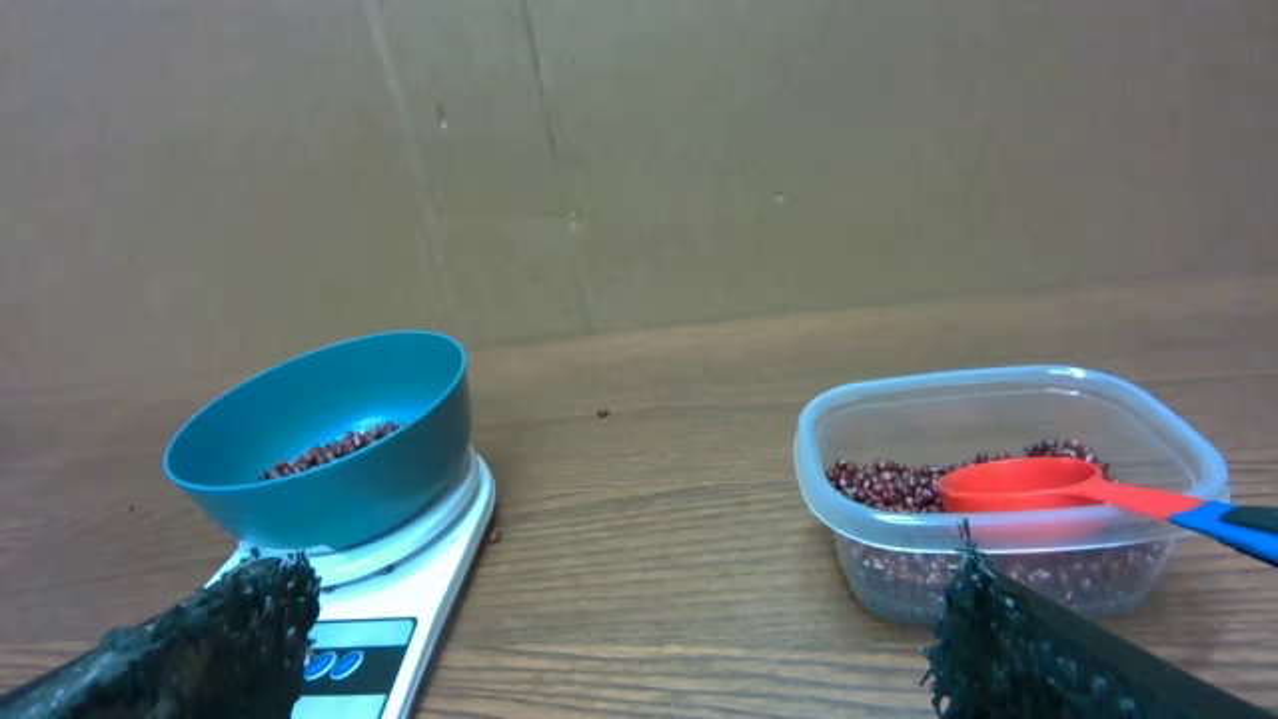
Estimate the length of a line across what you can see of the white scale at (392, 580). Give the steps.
Actual size ~ 8.2 cm
Opposite edges: (306, 552), (452, 612)
Size in pixels = sqrt((452 - 306)**2 + (612 - 552)**2) = 158 px
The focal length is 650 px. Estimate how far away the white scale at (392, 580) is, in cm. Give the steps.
Distance = focal length * actual size / size in pixels = 650 * 8.2 / 158 = 33.7 cm
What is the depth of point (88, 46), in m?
0.607
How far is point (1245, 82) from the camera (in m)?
0.489
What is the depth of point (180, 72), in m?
0.604
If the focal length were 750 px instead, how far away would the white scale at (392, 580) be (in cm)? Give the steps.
Distance = focal length * actual size / size in pixels = 750 * 8.2 / 158 = 38.9 cm
